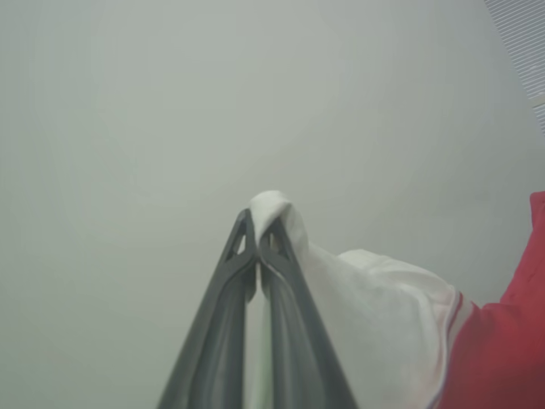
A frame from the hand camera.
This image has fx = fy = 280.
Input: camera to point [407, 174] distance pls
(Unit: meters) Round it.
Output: approx. 0.55 meters
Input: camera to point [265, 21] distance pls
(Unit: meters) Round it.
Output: approx. 0.52 meters
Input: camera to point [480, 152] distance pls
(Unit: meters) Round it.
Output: approx. 0.59 meters
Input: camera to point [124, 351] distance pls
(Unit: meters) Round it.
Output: approx. 0.45 meters
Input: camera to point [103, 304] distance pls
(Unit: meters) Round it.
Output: approx. 0.45 meters
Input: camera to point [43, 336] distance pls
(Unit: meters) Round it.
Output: approx. 0.43 meters
